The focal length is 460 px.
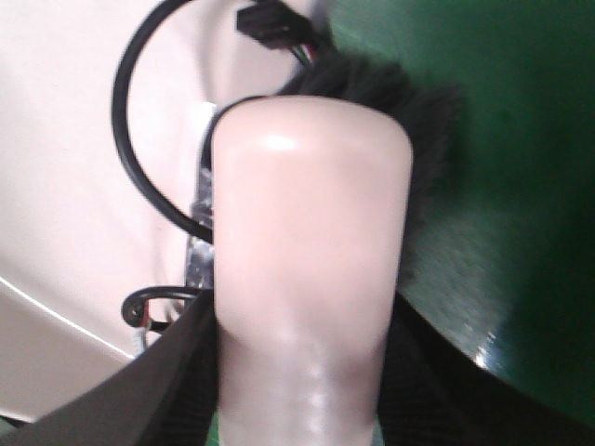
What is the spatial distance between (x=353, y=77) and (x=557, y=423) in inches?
3.67

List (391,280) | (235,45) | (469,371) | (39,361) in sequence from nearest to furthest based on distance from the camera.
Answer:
(469,371), (391,280), (235,45), (39,361)

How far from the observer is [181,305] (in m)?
0.198

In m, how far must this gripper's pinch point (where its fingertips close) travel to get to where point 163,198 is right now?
0.055

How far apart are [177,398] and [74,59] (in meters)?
0.120

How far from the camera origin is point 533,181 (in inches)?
5.00

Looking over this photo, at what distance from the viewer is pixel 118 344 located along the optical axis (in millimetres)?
204

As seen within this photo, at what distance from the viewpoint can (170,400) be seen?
2.89 inches

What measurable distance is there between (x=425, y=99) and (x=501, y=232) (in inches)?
1.79

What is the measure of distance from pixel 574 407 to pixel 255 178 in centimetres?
13.8

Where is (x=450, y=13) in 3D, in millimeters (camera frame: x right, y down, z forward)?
(39, -49, 116)

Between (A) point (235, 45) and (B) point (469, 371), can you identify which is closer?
(B) point (469, 371)

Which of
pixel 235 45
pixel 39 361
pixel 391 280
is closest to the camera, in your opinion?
pixel 391 280

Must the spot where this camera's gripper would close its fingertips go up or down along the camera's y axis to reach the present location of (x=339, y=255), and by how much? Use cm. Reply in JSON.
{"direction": "up", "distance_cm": 2.0}

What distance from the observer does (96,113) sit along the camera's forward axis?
0.156 meters

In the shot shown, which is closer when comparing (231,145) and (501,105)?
(231,145)

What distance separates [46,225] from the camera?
0.187 meters

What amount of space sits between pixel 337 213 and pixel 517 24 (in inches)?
2.65

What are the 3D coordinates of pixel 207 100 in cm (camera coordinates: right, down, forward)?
(-2.7, -3.4, 14.2)

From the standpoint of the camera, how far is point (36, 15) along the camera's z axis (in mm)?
148

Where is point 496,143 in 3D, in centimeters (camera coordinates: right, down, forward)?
(5.4, -1.8, 12.6)

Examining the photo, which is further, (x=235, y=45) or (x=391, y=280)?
(x=235, y=45)

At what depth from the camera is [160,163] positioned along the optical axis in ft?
0.515

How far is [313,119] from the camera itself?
0.090m

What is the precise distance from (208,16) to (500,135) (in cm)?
8.8

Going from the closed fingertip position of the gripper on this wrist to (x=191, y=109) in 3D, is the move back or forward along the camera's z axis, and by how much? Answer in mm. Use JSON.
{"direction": "forward", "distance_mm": 24}

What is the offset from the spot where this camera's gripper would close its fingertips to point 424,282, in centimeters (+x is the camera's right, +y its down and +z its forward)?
(4.2, -0.6, 3.0)
